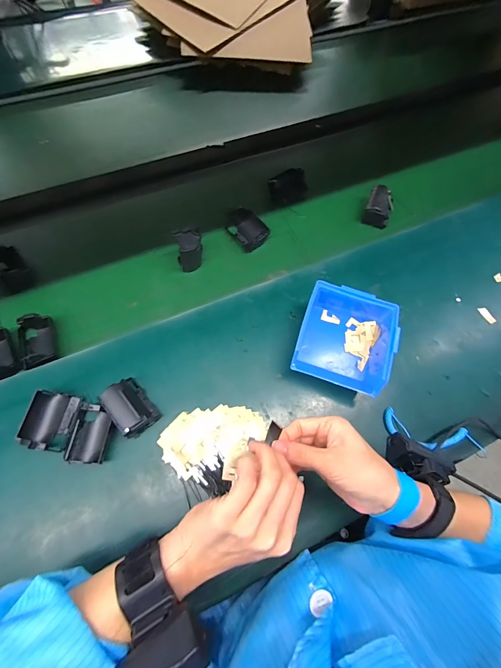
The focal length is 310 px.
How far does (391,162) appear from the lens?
1.080 m

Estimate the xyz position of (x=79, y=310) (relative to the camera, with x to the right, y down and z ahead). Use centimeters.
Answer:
(-29.0, -3.9, 52.2)

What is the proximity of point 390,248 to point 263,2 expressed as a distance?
29.72 inches

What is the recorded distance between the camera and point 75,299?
52.6cm

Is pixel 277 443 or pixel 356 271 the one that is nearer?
pixel 277 443

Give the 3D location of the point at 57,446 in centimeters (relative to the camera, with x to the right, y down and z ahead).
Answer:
(-24.8, 14.5, 39.6)

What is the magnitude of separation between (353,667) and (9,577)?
0.375 meters

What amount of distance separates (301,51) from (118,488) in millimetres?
949

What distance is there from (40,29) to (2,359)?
0.993m

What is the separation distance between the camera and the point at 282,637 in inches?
9.53

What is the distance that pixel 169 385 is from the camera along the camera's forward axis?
43.8 centimetres

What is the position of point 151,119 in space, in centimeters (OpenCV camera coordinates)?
(-21.6, -47.1, 67.3)

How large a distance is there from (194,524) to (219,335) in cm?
26.5

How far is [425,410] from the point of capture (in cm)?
44.7

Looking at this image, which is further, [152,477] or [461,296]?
[461,296]

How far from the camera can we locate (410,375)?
46.0 cm

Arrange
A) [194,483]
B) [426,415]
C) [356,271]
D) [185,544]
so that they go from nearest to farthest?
[185,544] < [194,483] < [426,415] < [356,271]

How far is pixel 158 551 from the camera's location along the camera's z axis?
0.799 ft

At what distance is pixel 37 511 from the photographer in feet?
1.231

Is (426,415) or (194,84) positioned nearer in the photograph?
(426,415)

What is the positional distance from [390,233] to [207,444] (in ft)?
1.558

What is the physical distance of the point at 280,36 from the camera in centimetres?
73.0

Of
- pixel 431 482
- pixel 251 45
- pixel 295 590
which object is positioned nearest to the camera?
pixel 295 590
